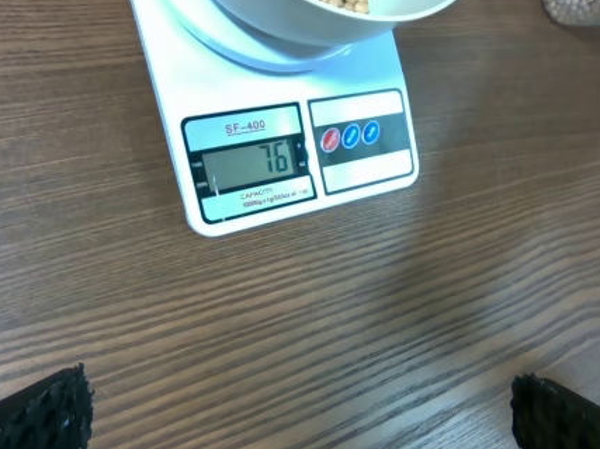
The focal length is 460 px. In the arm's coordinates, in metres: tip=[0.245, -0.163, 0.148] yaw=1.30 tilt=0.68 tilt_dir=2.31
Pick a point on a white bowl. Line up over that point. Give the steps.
White bowl: at (266, 3)
Where the gripper would land: (190, 328)
Offset right in the picture ≈ 0.012 m
Offset up in the picture ≈ 0.137 m
Picture right, in the arm's axes = (cos(yaw), sin(yaw)) = (cos(1.30), sin(1.30)) = (0.267, 0.964)
Picture up, in the arm's axes = (-sin(yaw), cos(yaw)) = (-0.964, 0.267)
Move = offset right × picture right + offset up × picture up = 0.012 × (0.267, 0.964) + 0.137 × (-0.964, 0.267) = (-0.129, 0.048) m
Goal = tip + move = (0.245, -0.163) + (-0.129, 0.048) = (0.116, -0.115) m
Distance to move = √((-0.129)² + 0.048²) = 0.138 m
Lined up to begin with (within 0.02 m)? 0.138 ≥ 0.02, so no
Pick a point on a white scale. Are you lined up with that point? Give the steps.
White scale: at (288, 117)
Where the gripper would land: (190, 328)
Offset right in the picture ≈ 0.046 m
Offset up in the picture ≈ 0.116 m
Picture right, in the arm's axes = (cos(yaw), sin(yaw)) = (cos(1.30), sin(1.30)) = (0.267, 0.964)
Picture up, in the arm's axes = (-sin(yaw), cos(yaw)) = (-0.964, 0.267)
Move = offset right × picture right + offset up × picture up = 0.046 × (0.267, 0.964) + 0.116 × (-0.964, 0.267) = (-0.100, 0.075) m
Goal = tip + move = (0.245, -0.163) + (-0.100, 0.075) = (0.145, -0.088) m
Distance to move = √((-0.100)² + 0.075²) = 0.125 m
Lined up (within 0.02 m)? 0.125 ≥ 0.02, so no
